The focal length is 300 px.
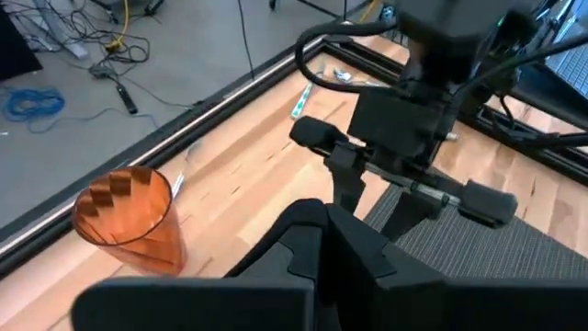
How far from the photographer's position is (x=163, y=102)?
199.0 cm

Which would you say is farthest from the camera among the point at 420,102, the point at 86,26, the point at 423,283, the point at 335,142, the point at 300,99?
the point at 86,26

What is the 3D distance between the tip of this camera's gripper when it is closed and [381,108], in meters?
0.116

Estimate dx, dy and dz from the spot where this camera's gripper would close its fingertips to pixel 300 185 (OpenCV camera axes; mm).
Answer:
(-3, 10, 406)

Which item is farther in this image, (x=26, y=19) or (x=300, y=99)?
(x=26, y=19)

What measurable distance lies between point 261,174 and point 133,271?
23.9 centimetres

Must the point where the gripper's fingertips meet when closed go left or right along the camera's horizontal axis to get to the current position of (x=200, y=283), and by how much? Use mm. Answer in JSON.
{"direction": "left", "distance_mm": 21}

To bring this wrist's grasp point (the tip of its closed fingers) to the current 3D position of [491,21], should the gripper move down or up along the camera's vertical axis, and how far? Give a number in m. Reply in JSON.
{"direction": "up", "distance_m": 0.101}

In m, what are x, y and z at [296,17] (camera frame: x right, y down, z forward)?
(-0.002, -1.469, 2.878)

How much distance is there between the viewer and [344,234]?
0.079 metres

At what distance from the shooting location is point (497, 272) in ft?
1.490

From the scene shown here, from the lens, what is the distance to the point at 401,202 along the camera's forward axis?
0.237m

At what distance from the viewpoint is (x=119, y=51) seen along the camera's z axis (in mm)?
2274

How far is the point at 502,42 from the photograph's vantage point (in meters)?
0.221

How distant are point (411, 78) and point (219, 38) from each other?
2.616 m

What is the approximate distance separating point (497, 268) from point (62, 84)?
2561mm

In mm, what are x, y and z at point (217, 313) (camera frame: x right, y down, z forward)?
(-9, 17, 35)

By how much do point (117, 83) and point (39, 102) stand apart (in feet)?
1.538

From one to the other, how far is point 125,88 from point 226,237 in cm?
201.3

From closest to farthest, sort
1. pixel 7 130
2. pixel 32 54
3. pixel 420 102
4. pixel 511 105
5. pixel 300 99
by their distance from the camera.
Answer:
pixel 420 102
pixel 300 99
pixel 511 105
pixel 7 130
pixel 32 54

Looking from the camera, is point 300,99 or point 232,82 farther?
point 232,82

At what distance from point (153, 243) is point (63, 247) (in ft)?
0.707

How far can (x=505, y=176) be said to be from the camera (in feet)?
1.889

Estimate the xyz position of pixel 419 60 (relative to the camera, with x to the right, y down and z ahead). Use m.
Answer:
(0.088, -0.077, 0.211)

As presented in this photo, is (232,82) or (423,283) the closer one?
(423,283)

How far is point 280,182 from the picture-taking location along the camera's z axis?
1.686ft

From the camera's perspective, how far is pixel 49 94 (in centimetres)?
194.1
